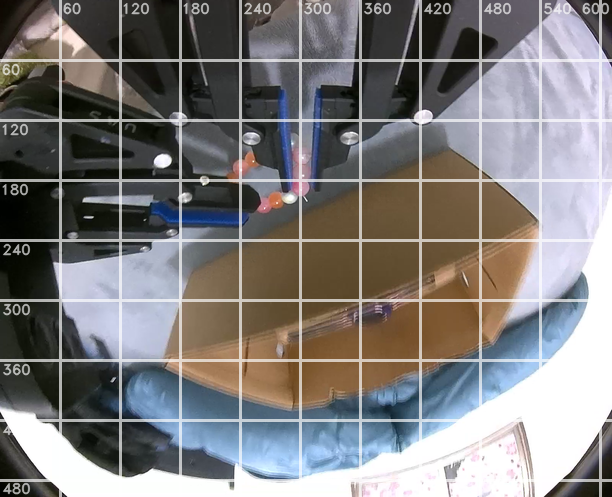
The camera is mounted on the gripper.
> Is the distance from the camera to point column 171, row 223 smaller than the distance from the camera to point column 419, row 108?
No.
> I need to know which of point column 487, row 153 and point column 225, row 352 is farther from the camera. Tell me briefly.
Point column 225, row 352 is further away.
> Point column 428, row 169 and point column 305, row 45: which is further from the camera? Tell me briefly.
Point column 428, row 169 is deeper.
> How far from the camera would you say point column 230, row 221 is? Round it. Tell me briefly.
Around 13cm.
